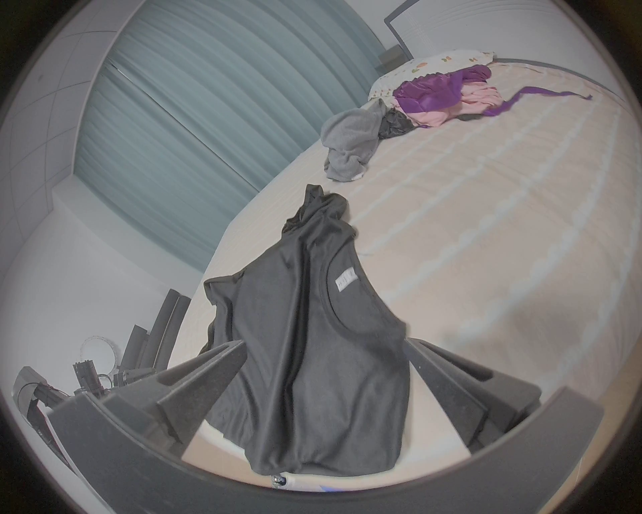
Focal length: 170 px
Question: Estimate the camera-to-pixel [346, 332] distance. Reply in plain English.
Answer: Its depth is about 18.1 cm.

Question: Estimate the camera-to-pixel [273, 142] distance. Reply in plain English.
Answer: Its depth is about 130.1 cm.

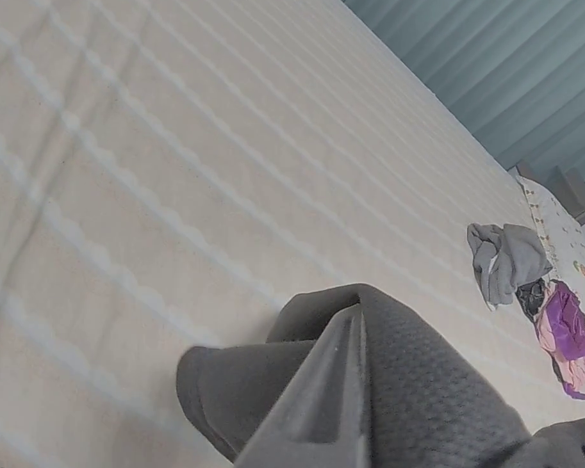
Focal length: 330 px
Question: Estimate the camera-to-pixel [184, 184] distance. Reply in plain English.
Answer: Its depth is about 35.6 cm.

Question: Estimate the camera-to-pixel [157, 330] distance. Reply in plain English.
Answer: Its depth is about 28.0 cm.

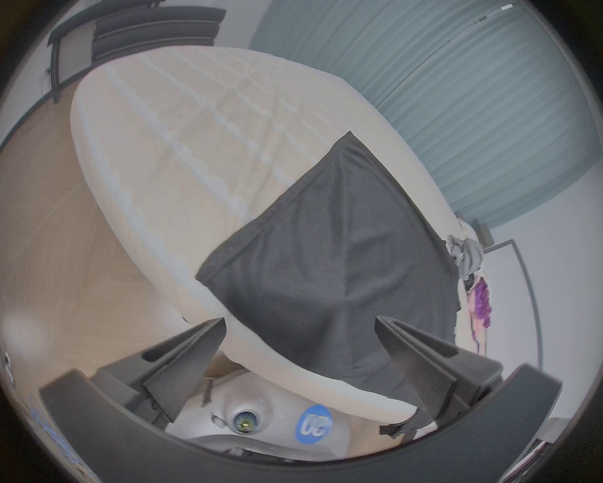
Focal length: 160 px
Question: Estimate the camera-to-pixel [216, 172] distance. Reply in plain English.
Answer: Its depth is about 14.6 cm.

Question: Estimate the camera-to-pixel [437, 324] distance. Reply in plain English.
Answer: Its depth is about 26.2 cm.

